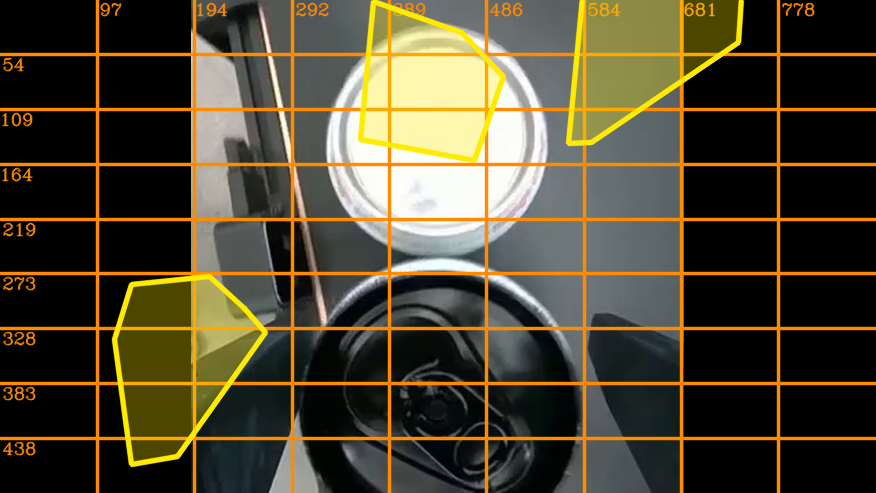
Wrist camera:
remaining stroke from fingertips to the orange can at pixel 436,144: 3.3 centimetres
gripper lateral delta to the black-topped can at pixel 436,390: left by 0.6 centimetres
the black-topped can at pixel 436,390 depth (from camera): 8.3 centimetres
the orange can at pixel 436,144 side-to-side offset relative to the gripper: left by 0.3 centimetres
